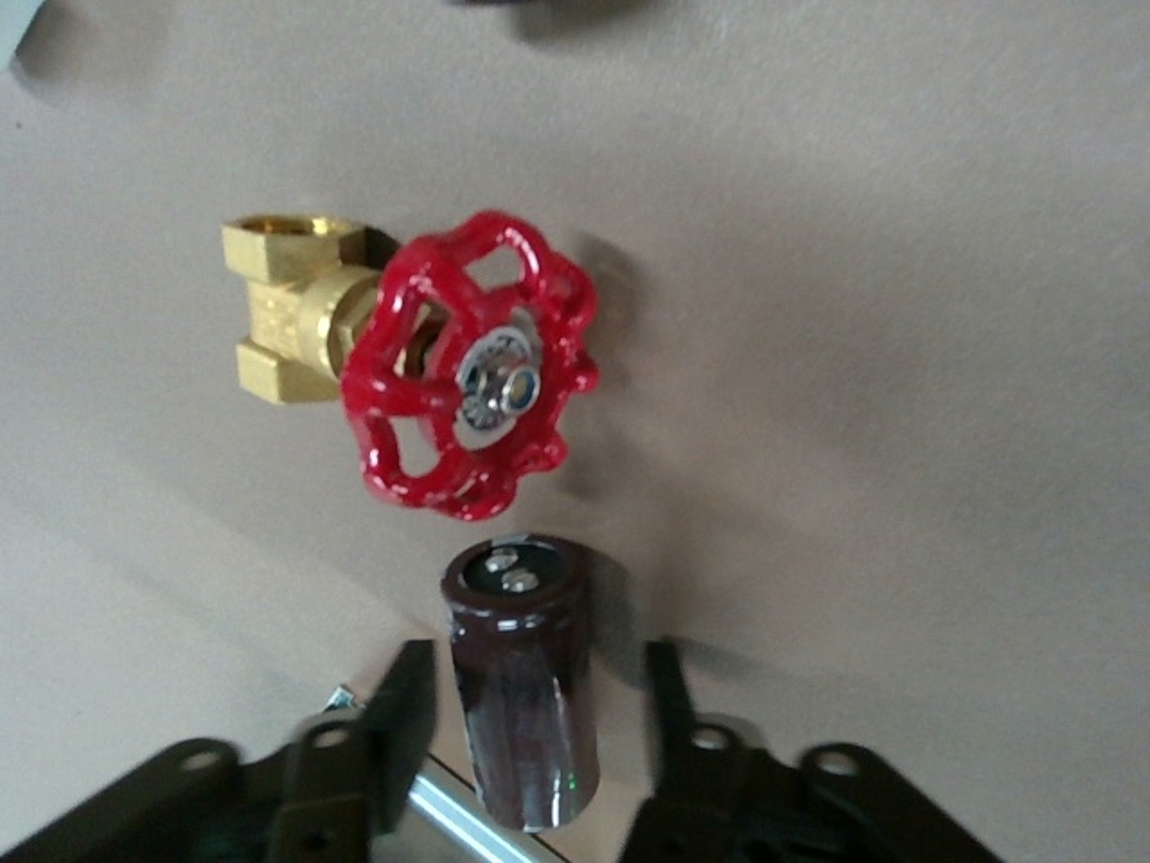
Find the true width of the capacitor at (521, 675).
It's about 29 mm across.
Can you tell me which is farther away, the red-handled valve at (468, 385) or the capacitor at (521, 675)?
The more distant is the capacitor.
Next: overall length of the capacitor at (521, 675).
Best guess, 65 mm.
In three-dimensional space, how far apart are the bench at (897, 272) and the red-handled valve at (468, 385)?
That's roughly 71 mm.
